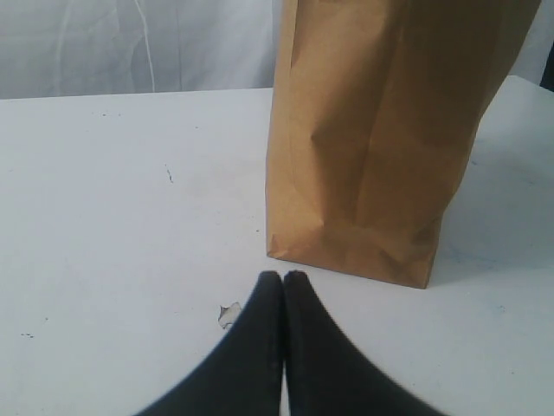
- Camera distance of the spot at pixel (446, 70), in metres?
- Approximately 0.258 metres.
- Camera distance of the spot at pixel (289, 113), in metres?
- Approximately 0.297 metres.
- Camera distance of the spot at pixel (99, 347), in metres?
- Approximately 0.287 metres.
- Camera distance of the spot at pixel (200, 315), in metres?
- Approximately 0.316 metres.
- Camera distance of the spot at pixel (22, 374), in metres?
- Approximately 0.265 metres.
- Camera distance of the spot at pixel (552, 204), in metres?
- Approximately 0.503 metres.
